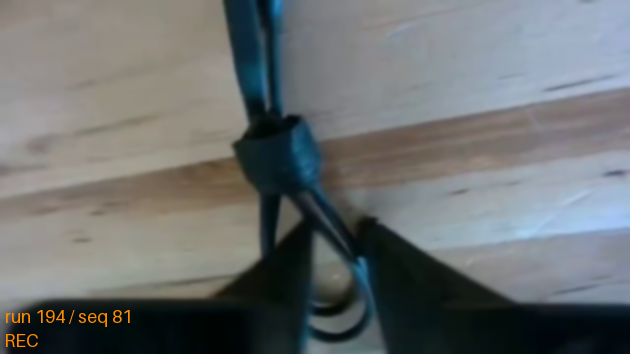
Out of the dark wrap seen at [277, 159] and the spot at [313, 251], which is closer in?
dark wrap seen at [277, 159]
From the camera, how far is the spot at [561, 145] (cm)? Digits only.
7.5
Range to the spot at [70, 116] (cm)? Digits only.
8.5
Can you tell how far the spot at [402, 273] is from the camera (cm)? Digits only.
7.4
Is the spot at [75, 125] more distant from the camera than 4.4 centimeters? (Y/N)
Y
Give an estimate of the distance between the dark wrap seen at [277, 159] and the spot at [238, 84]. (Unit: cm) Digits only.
1.9
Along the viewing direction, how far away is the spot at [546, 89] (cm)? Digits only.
7.1
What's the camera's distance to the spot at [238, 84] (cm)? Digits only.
7.1
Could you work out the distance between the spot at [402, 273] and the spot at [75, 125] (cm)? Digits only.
9.4
